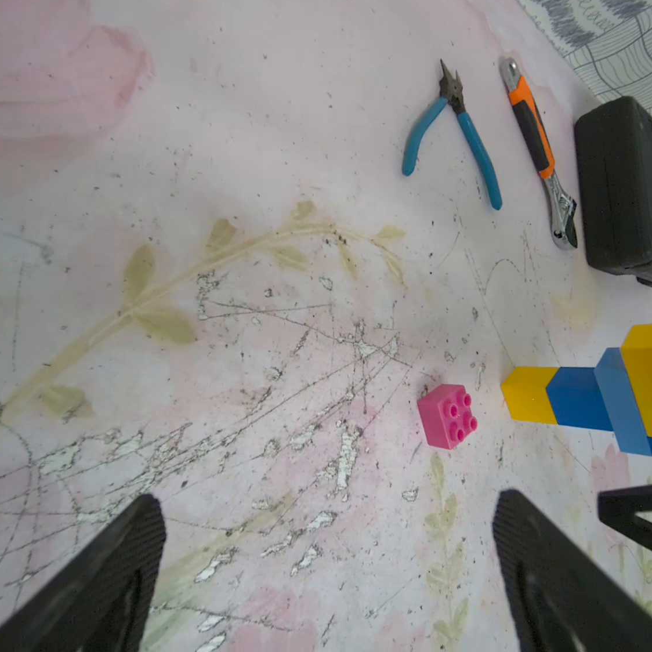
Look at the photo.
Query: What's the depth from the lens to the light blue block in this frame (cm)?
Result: 26.7 centimetres
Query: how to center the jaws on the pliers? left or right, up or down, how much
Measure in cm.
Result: Right 13.6 centimetres, up 3.7 centimetres
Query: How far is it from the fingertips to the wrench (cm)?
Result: 43.5 centimetres
